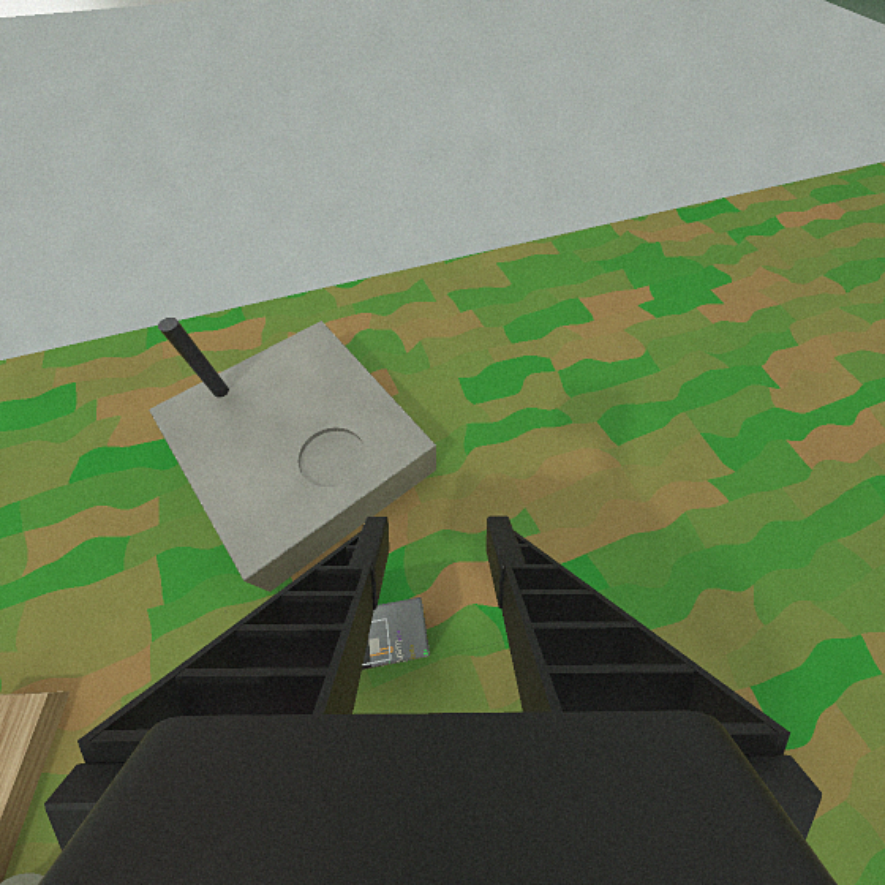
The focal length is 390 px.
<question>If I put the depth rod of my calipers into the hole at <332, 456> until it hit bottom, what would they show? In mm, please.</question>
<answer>approx. 4 mm</answer>
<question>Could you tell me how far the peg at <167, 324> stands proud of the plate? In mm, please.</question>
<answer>approx. 55 mm</answer>
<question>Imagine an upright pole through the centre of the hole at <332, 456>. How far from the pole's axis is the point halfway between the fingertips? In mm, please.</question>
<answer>approx. 85 mm</answer>
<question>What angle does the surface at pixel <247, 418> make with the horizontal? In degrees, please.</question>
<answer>approx. 0 deg</answer>
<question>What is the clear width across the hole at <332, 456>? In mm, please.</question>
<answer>approx. 37 mm</answer>
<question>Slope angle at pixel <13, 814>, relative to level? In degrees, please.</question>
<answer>approx. 90 deg</answer>
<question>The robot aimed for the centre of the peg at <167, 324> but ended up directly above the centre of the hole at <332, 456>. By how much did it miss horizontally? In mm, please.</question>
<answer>approx. 85 mm</answer>
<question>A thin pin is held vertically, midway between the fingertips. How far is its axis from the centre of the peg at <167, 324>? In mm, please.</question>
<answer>approx. 169 mm</answer>
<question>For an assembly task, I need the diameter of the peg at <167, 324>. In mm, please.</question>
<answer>approx. 9 mm</answer>
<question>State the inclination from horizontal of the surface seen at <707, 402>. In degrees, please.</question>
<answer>approx. 0 deg</answer>
